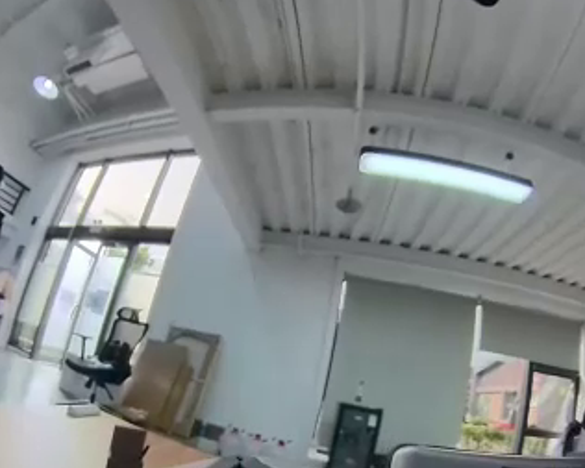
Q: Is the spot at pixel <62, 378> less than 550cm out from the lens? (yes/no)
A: Yes
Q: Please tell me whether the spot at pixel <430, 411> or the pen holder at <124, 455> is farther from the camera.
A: The more distant is the spot at pixel <430, 411>.
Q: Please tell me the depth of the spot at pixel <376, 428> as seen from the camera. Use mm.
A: The camera is 2013mm from the spot at pixel <376, 428>.
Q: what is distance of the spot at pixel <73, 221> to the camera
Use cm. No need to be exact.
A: Estimated at 457cm.
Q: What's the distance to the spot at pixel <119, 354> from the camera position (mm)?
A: The camera is 2147mm from the spot at pixel <119, 354>.
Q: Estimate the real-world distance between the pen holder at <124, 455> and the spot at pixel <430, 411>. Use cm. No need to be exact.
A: roughly 325cm
